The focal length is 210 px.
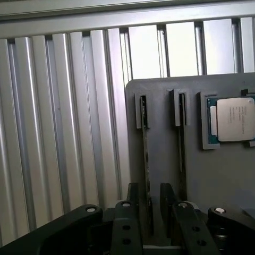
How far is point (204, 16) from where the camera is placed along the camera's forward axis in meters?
0.220

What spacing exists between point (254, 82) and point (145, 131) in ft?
0.413

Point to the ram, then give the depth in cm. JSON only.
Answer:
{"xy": [146, 154], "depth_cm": 21.0}

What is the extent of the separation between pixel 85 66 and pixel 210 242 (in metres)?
0.203

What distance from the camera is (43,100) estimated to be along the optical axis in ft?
0.752

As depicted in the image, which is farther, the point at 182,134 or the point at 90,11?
the point at 90,11

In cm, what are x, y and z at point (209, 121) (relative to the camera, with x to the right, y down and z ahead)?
(8.1, -0.6, 20.4)

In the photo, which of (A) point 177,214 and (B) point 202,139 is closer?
(A) point 177,214

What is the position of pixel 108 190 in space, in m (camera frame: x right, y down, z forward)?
(-0.021, 0.069, 0.229)

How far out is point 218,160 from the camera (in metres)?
0.216

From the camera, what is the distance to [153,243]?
0.719ft

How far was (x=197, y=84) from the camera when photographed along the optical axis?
215mm

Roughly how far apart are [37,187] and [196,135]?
0.180 m

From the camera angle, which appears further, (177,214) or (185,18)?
(185,18)

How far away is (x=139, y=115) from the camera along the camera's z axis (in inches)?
7.75

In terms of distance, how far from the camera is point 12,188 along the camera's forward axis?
0.761 ft

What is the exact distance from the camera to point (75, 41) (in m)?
0.226
